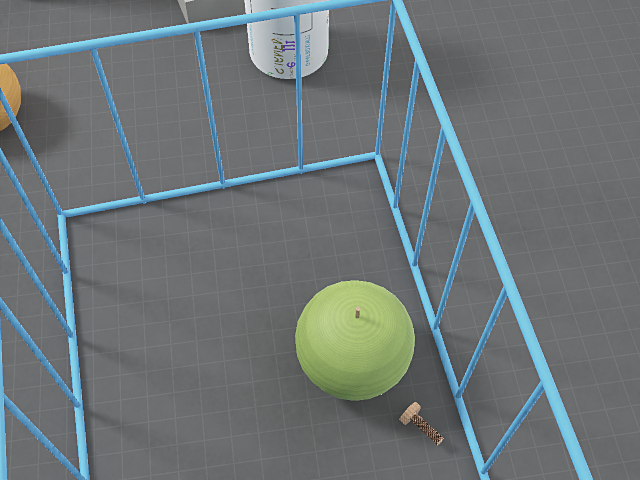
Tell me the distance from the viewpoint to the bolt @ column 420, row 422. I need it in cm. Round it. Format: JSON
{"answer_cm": 48}
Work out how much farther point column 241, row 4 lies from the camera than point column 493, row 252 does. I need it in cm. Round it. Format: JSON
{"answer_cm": 27}
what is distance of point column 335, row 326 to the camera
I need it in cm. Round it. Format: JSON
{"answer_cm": 45}
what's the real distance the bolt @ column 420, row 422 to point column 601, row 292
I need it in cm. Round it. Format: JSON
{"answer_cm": 15}
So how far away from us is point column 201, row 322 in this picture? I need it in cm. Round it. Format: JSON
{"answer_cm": 52}
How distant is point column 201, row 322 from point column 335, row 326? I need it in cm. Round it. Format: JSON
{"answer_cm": 11}
